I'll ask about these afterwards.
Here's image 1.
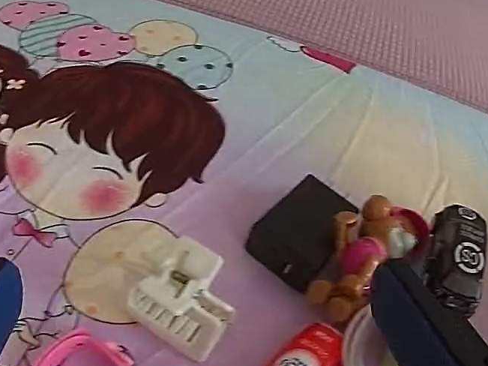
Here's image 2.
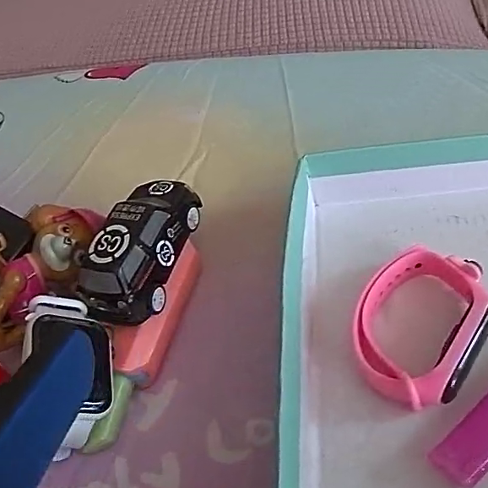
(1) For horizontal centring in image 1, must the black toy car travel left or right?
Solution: left
